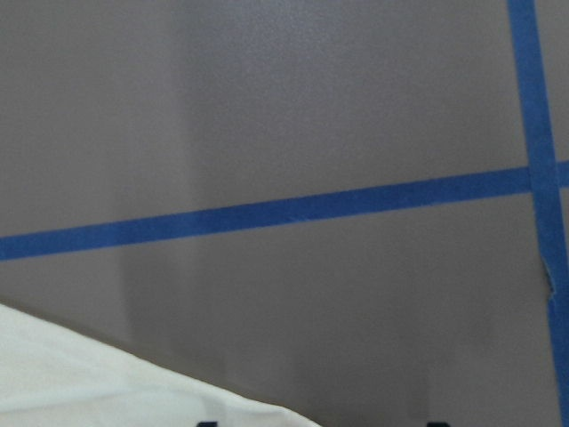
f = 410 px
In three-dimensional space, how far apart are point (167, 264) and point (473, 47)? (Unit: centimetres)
14.8 centimetres.
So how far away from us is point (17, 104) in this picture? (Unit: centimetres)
17.4 centimetres.
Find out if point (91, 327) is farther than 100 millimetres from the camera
Yes.
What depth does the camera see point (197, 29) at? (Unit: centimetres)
16.7 centimetres.
